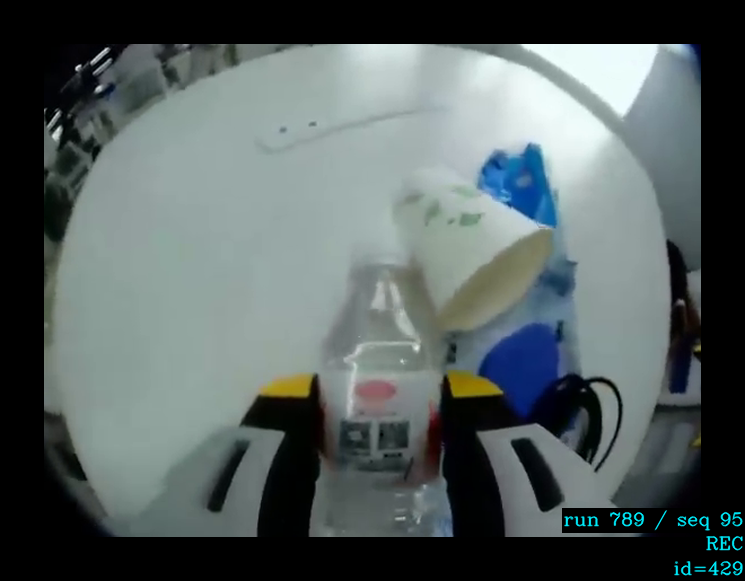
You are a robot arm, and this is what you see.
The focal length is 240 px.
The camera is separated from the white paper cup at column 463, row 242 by 9.4 cm.
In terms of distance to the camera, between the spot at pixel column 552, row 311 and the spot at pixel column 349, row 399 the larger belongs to the spot at pixel column 552, row 311.
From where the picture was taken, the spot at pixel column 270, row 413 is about 7.6 cm away.
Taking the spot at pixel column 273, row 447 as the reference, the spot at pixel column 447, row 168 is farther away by 15.2 cm.
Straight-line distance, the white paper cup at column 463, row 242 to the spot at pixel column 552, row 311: 12.2 cm.
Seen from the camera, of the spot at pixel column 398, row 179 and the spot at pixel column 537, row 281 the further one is the spot at pixel column 398, row 179.
